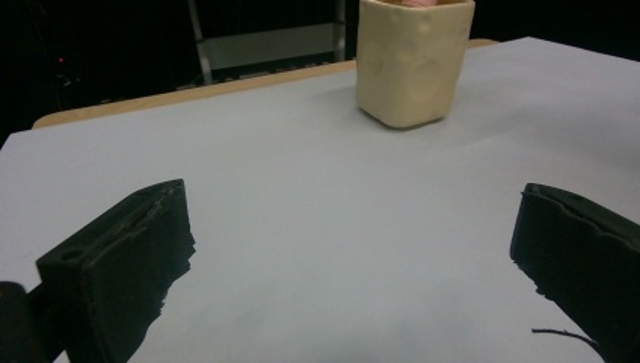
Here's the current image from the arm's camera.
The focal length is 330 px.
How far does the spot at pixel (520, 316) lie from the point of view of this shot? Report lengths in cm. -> roughly 16.9 cm
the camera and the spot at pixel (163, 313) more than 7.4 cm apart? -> yes
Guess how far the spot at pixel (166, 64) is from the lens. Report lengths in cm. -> roughly 157.7 cm
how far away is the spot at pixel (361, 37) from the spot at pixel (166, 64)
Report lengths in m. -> roughly 1.546 m
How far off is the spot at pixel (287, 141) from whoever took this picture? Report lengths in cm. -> roughly 31.7 cm
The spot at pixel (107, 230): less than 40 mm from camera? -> no
